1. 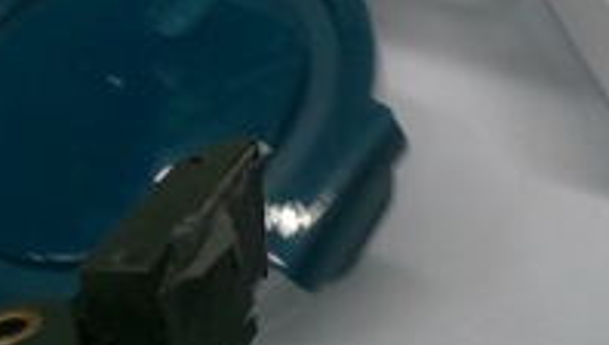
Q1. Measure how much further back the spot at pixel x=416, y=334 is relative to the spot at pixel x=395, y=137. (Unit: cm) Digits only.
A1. 3.8

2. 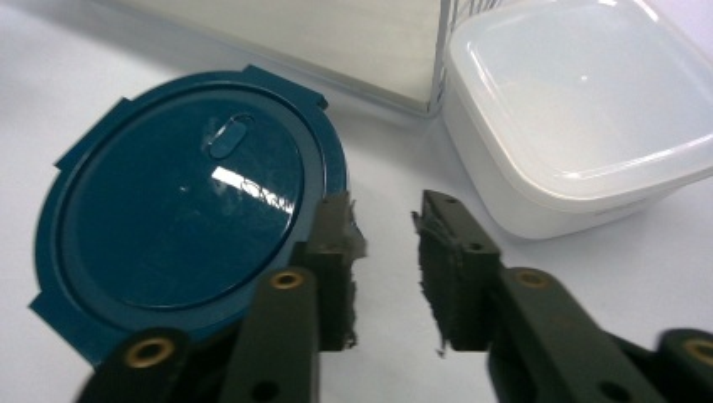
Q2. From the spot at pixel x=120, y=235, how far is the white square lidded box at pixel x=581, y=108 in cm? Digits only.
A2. 22.2

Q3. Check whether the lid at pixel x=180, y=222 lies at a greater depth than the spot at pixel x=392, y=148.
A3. No

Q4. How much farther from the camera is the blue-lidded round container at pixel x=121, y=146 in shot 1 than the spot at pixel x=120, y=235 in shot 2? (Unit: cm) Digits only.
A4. 2.9

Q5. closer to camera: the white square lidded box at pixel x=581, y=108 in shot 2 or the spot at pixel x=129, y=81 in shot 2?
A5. white square lidded box at pixel x=581, y=108 in shot 2

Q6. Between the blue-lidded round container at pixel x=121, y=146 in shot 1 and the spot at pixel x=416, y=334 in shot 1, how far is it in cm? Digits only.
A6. 10.4

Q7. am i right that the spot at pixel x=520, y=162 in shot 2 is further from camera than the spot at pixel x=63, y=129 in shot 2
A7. No

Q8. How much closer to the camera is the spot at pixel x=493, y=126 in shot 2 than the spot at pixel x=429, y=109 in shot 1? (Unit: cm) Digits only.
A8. 8.1

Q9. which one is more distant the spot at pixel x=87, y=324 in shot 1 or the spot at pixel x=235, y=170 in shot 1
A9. spot at pixel x=235, y=170 in shot 1

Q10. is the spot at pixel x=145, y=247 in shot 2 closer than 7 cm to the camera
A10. No

